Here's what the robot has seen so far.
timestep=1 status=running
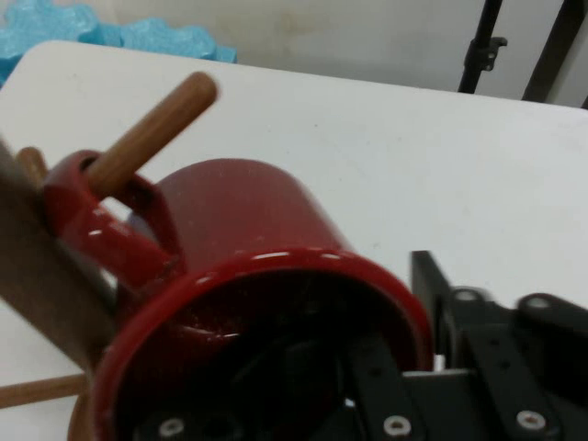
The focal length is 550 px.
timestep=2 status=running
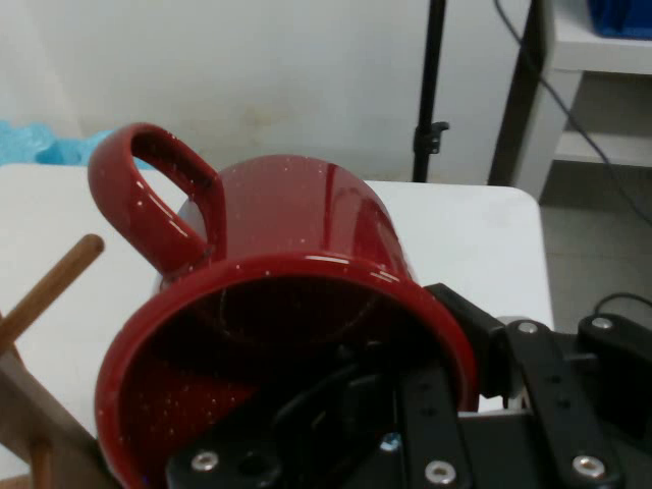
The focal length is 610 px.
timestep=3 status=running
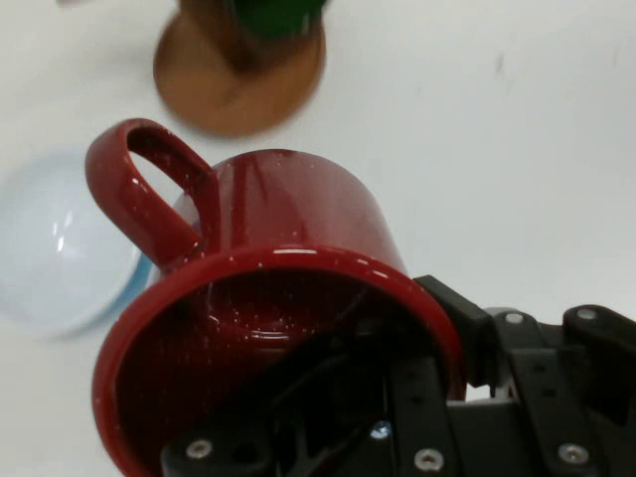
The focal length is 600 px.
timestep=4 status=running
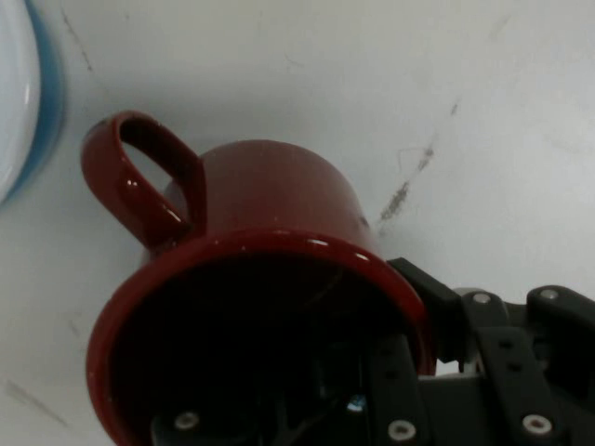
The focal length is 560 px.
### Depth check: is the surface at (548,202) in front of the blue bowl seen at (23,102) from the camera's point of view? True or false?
False.

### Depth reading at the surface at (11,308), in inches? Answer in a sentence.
Relative to the camera, the surface at (11,308) sits at a depth of 11.4 inches.

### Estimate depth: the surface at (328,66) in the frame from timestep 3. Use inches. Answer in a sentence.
The estimated depth of the surface at (328,66) in the frame from timestep 3 from the camera is 19.2 inches.

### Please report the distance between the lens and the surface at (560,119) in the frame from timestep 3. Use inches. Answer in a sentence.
The surface at (560,119) in the frame from timestep 3 sits 17.0 inches from the camera.

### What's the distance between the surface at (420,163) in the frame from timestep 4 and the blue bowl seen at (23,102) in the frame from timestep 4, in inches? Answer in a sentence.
Between the surface at (420,163) in the frame from timestep 4 and the blue bowl seen at (23,102) in the frame from timestep 4, the distance is 6.6 inches.

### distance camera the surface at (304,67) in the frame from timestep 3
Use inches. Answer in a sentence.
Along the camera's viewing axis, the surface at (304,67) in the frame from timestep 3 is 18.9 inches out.

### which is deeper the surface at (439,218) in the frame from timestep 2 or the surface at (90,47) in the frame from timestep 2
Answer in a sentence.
Of the surface at (439,218) in the frame from timestep 2 and the surface at (90,47) in the frame from timestep 2, the more remote from the camera is the surface at (90,47) in the frame from timestep 2.

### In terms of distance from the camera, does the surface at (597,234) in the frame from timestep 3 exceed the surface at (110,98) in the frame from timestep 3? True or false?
False.

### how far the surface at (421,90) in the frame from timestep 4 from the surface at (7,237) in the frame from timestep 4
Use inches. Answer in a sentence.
A string stretched from the surface at (421,90) in the frame from timestep 4 to the surface at (7,237) in the frame from timestep 4 would measure 8.5 inches.

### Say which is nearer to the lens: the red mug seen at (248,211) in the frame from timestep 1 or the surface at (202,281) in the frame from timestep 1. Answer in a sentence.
Depth-wise, of the red mug seen at (248,211) in the frame from timestep 1 and the surface at (202,281) in the frame from timestep 1, the nearer is the surface at (202,281) in the frame from timestep 1.

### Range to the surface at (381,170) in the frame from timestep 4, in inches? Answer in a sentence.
The z-distance from the camera to the surface at (381,170) in the frame from timestep 4 is 10.4 inches.

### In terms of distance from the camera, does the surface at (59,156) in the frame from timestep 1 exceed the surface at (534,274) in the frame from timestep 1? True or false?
True.

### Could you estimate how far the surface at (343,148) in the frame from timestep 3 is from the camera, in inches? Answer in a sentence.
The distance from the camera to the surface at (343,148) in the frame from timestep 3 is 18.3 inches.

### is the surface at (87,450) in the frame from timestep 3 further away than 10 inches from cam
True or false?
True.

